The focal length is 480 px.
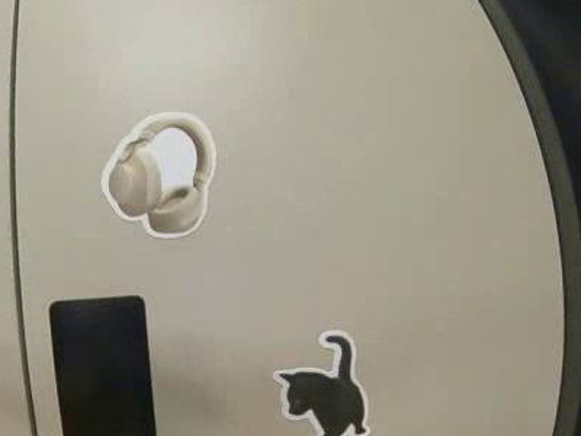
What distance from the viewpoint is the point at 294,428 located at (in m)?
0.172

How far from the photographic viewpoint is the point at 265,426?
0.169 meters

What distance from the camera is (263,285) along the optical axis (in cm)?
17.8

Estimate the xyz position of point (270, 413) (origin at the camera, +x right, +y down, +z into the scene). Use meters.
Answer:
(-0.003, 0.087, 0.170)

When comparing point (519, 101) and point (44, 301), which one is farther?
point (519, 101)

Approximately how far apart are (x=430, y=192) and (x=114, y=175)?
0.448 ft

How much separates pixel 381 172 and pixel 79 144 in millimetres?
127

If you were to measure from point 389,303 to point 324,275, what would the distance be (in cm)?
3.2

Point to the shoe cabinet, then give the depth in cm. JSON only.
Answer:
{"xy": [134, 268], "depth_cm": 16.7}

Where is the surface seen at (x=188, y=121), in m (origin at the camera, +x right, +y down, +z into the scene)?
(-0.040, -0.045, 0.182)

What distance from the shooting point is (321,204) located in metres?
0.190

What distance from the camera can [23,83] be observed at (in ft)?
0.551

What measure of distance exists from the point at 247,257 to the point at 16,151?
106 millimetres

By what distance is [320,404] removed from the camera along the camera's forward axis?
6.92 inches

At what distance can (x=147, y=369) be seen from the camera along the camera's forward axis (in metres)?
0.132

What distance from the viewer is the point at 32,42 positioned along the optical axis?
0.565 ft

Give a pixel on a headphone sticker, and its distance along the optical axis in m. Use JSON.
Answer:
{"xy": [159, 175], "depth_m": 0.175}

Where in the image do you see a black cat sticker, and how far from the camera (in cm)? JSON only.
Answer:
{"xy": [327, 413], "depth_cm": 17.6}

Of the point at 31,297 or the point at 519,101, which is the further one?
the point at 519,101
